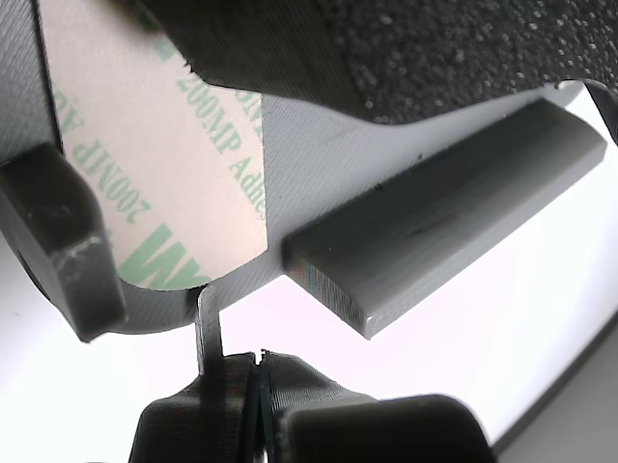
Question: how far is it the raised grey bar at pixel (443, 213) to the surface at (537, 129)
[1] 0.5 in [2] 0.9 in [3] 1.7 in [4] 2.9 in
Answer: 3

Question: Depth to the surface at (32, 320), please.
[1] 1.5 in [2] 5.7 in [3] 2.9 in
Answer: 2

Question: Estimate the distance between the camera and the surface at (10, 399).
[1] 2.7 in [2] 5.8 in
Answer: 2

